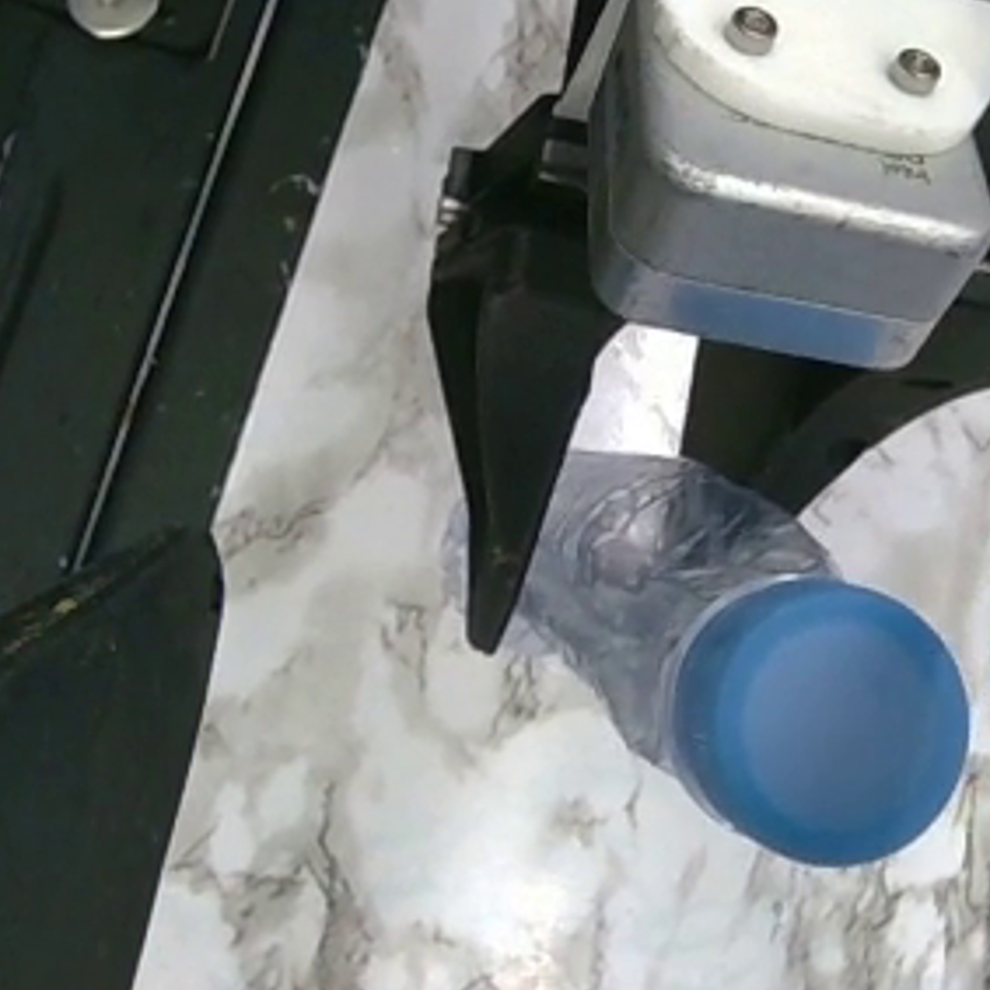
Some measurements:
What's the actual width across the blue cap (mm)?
Width-wise, the blue cap comes in at 33mm.
